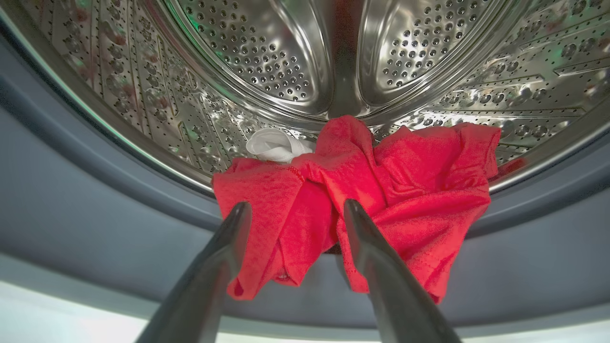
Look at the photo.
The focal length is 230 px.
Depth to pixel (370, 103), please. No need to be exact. 0.36 metres
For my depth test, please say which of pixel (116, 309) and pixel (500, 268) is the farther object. pixel (500, 268)
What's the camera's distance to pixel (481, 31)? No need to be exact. 0.25 metres
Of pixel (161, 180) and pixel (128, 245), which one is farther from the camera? pixel (161, 180)
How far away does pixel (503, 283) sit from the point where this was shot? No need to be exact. 0.12 metres
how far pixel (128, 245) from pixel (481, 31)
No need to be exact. 0.38 metres
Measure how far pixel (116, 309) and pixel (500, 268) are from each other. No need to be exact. 0.20 metres
